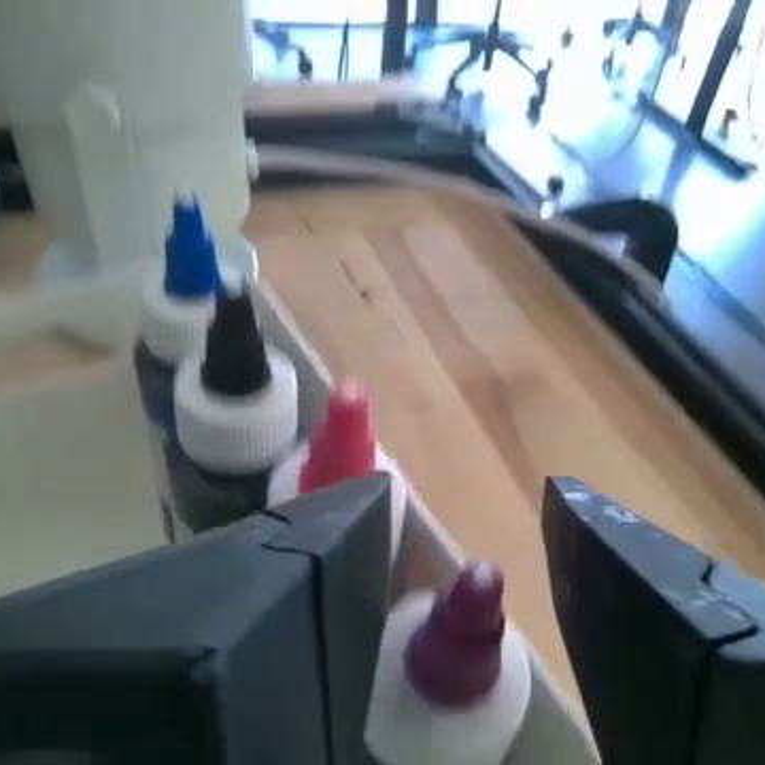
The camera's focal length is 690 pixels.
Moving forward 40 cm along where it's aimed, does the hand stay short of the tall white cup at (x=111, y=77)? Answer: Nope.
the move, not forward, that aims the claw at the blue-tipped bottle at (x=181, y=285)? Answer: Left 6.9 cm, up 1.7 cm.
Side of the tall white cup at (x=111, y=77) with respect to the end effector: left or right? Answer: Left.
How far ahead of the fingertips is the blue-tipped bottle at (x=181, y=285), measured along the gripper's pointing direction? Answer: 7.8 cm.
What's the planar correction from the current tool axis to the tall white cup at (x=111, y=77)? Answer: Left 11.4 cm, up 7.2 cm.
